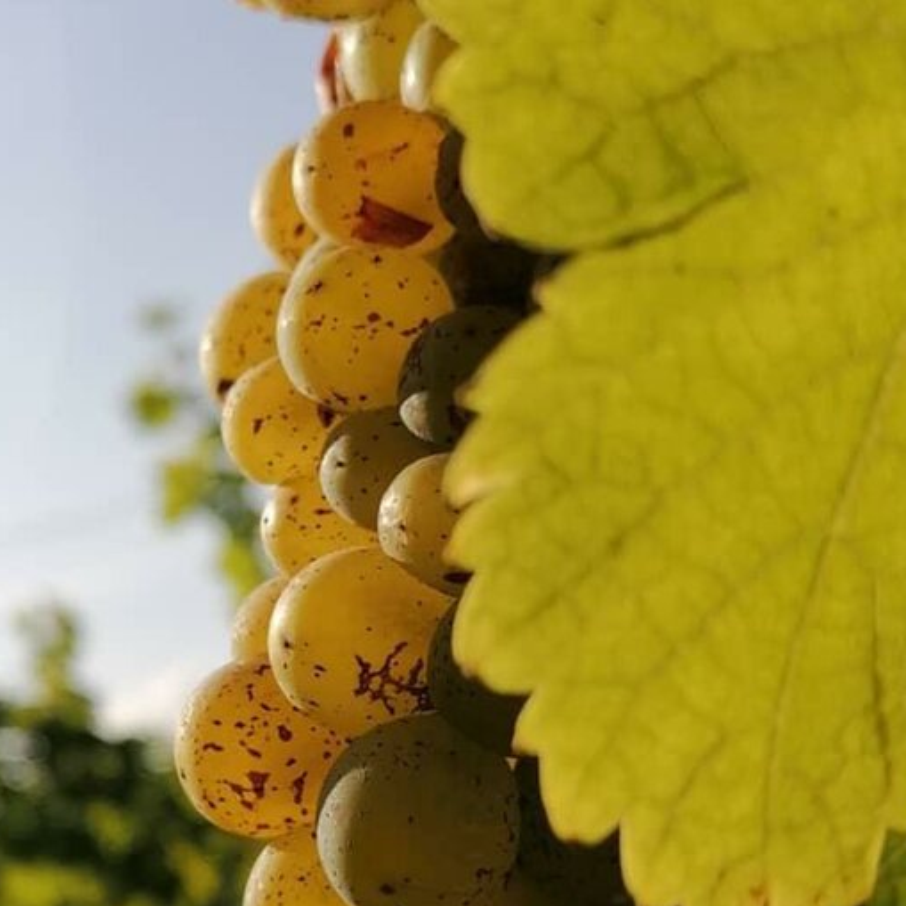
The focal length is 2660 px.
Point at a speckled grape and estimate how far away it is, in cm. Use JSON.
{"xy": [355, 639], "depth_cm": 19.7}
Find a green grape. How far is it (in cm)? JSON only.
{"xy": [419, 826], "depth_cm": 18.8}
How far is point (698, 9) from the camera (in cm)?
16.1
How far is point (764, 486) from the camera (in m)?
0.16
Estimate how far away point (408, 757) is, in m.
0.19
